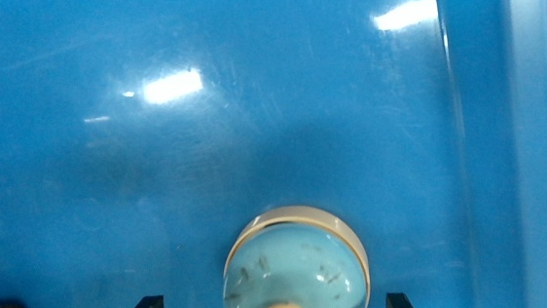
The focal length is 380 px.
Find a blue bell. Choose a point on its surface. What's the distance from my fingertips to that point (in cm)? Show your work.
Where the fingertips would meet: at (275, 301), depth ≈ 16.4 cm
Blue bell: at (296, 288), depth ≈ 13.9 cm
Forward = object depth - fingertip depth = 13.9 - 16.4 = -2.5 cm
Right of the fingertips ≈ 0.9 cm
Down from the fingertips ≈ -1.4 cm
Distance = sqrt(forward^2 + right^2 + down^2) = sqrt((-2.5)^2 + 0.9^2 + (-1.4)^2) = 3.0 cm
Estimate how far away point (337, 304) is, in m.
0.141
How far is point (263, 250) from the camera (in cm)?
14.7
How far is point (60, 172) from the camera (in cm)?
17.8
